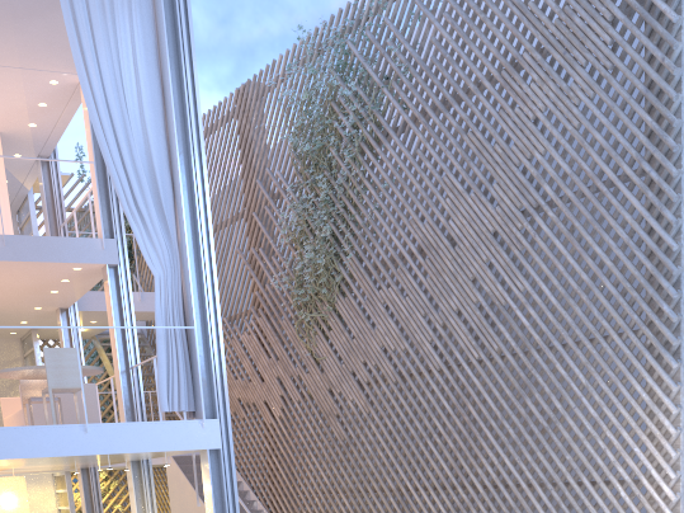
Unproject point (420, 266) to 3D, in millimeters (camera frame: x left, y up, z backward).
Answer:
(-526, -68, -7650)

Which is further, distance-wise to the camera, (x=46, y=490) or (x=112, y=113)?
(x=46, y=490)

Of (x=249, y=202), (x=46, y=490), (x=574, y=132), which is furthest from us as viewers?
(x=46, y=490)

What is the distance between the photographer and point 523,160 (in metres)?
6.71

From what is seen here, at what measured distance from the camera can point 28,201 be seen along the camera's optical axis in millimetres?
11013

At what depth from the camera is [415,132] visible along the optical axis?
25.1 ft

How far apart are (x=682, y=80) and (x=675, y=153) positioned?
324 millimetres

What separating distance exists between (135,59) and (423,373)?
253 cm

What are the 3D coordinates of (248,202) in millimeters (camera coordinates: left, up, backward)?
(784, 385, -9844)

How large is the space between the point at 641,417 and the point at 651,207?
104cm

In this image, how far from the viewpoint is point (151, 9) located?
665 cm

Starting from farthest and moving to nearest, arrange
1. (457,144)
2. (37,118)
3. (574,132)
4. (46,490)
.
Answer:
(46,490) → (37,118) → (457,144) → (574,132)

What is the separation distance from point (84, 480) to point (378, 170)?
3799 millimetres

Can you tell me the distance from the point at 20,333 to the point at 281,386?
3.19 m

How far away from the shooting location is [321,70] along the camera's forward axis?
348 inches

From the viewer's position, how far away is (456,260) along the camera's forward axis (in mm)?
7226

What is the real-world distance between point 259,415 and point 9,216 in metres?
2.43

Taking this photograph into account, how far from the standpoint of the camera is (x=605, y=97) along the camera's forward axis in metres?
6.19

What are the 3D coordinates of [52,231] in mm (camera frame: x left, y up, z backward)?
(2437, 146, -9875)

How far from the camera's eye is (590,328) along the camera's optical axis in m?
6.10

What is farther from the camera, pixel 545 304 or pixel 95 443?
pixel 545 304

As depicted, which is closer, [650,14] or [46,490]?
[650,14]

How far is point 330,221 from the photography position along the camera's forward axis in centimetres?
847
